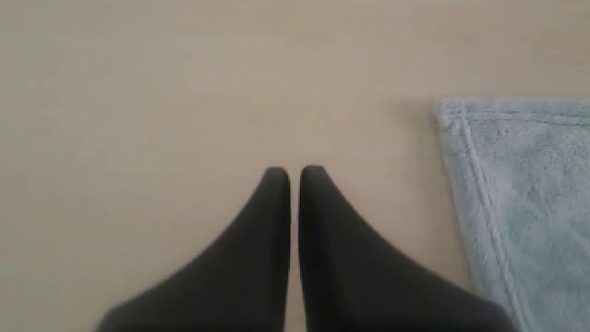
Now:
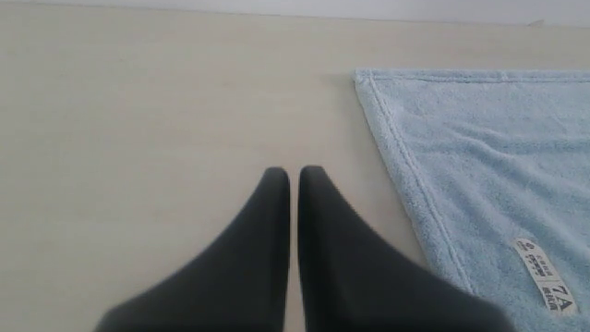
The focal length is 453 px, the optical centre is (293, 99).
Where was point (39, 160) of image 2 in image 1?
[22, 277]
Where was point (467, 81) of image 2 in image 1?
out of view
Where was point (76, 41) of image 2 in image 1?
[71, 33]
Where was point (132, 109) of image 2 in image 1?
[137, 177]
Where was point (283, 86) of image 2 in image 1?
[337, 130]
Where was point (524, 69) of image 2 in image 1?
out of view
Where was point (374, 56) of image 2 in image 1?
[470, 64]
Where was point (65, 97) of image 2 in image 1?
[55, 150]
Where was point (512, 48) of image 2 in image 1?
out of view
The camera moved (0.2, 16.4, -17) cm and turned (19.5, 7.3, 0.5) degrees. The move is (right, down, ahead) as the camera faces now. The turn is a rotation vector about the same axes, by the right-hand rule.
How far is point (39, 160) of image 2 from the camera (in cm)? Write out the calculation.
Same point in image 1: (22, 277)
Lens distortion: small
Without the rotation = (22, 277) rotated by (-19.5, -7.3, -0.5) degrees = (-145, 532)
Disparity in y = 532 - 160 = 372 px
Pixels from centre = 532 - 99 = 433 px
Depth = (focal length · move down - pixels from centre · move ahead) / disparity = (453 · 16.4 - 433 · (-17)) / 372 = (7429.2 - (-7361)) / 372 = 14790.2 / 372 = 39.8 cm
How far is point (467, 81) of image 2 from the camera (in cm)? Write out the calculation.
Same point in image 1: out of view, so can't triangulate
Depth ≈ 52.7 cm
